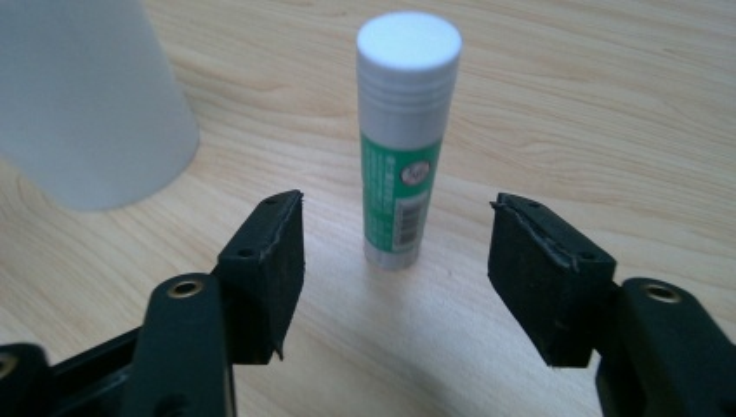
**Which is farther from the spot the photo was taken from, the spot at pixel (448, 44) or the cup? Answer in a sentence. It may not be in the frame, in which case answer null.**
Between the spot at pixel (448, 44) and the cup, the greater distance from the camera belongs to the cup.

**If you measured straight from the spot at pixel (339, 329) to the spot at pixel (407, 35) with a ruler, what would you get? No need to be exact. Answer in a sentence.**
The actual distance between the spot at pixel (339, 329) and the spot at pixel (407, 35) is close to 107 millimetres.

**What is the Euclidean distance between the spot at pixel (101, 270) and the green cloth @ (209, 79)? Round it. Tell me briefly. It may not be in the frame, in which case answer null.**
null

**So how far away from us is the glue stick in this picture? No need to be exact. Answer in a sentence. It may not be in the frame, in which case answer null.**
The z-distance from the camera to the glue stick is 99 millimetres.

